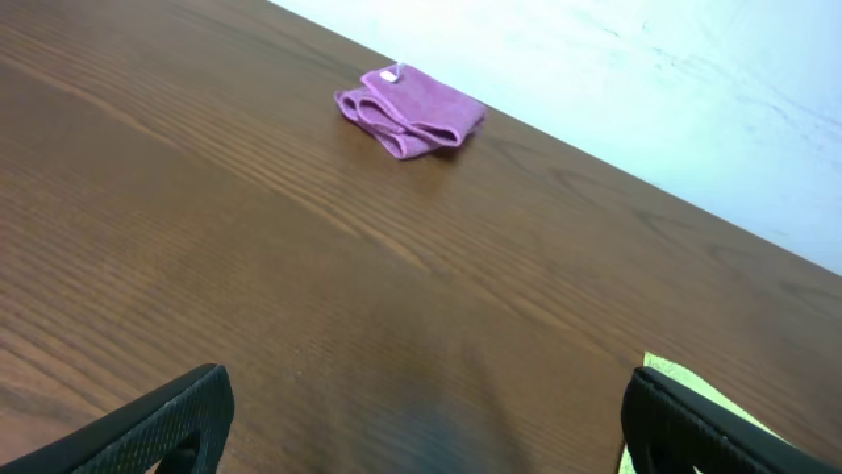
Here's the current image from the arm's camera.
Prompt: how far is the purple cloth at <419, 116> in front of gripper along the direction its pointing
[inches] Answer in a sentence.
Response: Along the tool axis, the purple cloth at <419, 116> sits beyond the tool tip by 14.4 in.

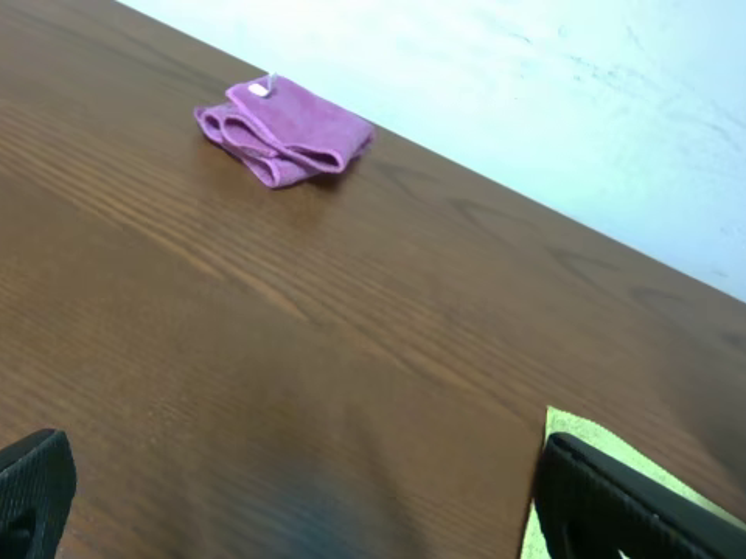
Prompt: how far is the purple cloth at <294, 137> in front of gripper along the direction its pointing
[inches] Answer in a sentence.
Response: Along the tool axis, the purple cloth at <294, 137> sits beyond the tool tip by 14.4 in.

